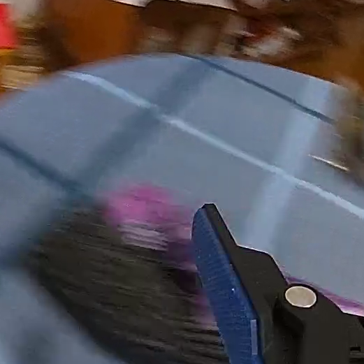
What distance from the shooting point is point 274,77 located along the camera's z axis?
0.412m

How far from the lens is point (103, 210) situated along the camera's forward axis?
0.656 feet

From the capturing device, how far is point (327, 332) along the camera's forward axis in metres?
0.075

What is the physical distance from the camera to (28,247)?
7.98 inches

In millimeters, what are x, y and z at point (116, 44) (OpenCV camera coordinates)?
(-181, -387, 1171)

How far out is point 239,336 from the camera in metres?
0.085

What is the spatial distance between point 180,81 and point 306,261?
18.2 centimetres

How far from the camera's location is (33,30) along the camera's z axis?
143.1 cm

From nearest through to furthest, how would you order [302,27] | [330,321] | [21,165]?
[330,321], [21,165], [302,27]

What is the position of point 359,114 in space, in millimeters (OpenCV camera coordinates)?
(171, -57, 384)

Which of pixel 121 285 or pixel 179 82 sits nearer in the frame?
pixel 121 285

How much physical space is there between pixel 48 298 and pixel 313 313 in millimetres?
142

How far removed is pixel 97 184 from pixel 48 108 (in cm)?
7.4

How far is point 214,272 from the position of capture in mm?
104

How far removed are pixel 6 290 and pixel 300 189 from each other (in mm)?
213

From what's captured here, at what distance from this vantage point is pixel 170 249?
197mm

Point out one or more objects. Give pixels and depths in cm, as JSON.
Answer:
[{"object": "purple wrapper", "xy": [144, 210], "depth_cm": 21.4}]

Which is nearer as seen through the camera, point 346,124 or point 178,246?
point 178,246
